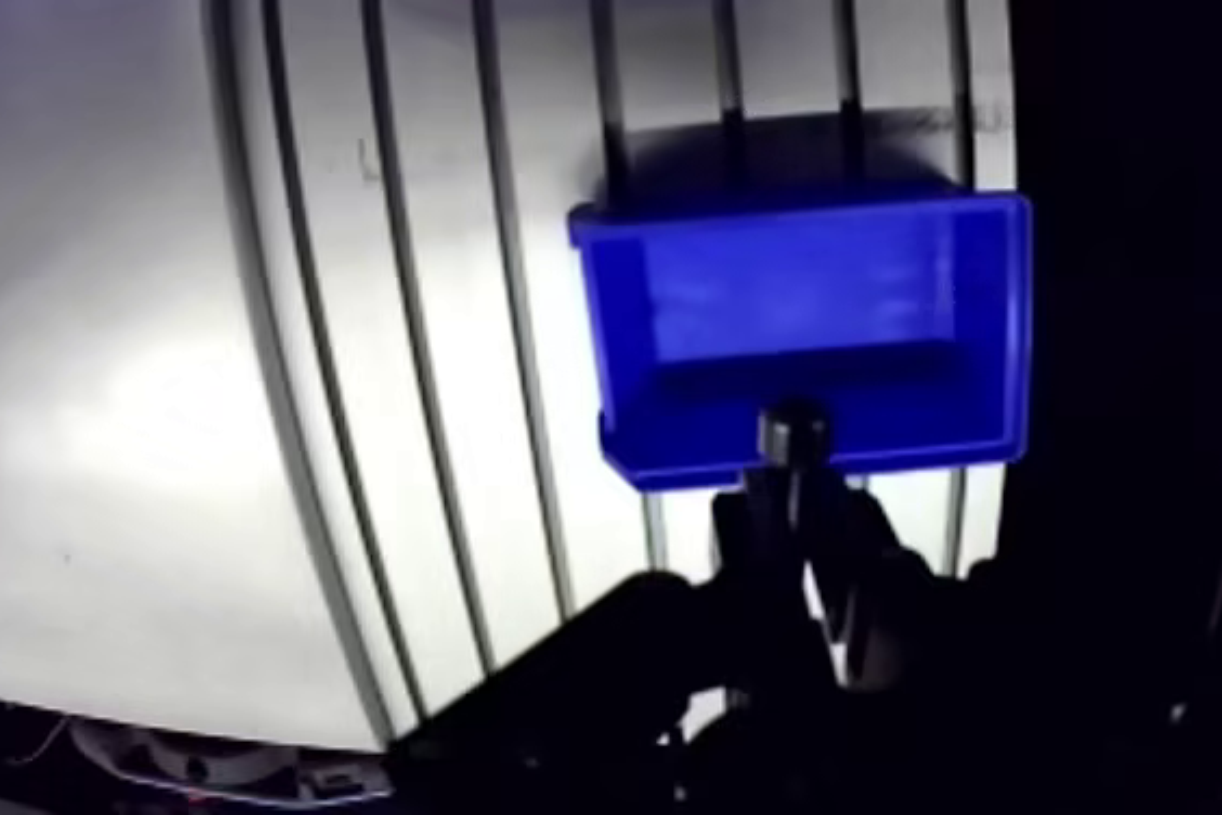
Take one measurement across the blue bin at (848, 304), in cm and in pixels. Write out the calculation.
Physical size ≈ 16.9 cm
Opposite edges: (597, 350), (1028, 332)
Size in the image = √((1028 - 597)² + (350 - 332)²) = 431 px
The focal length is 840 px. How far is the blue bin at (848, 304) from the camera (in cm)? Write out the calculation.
Depth = focal length × physical size / size in the image = 840 × 16.9 / 431 = 32.9 cm
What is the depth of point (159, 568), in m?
0.423
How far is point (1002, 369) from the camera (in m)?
0.298
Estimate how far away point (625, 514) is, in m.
0.402
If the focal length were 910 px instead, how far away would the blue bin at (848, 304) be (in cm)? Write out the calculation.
Depth = focal length × physical size / size in the image = 910 × 16.9 / 431 = 35.7 cm
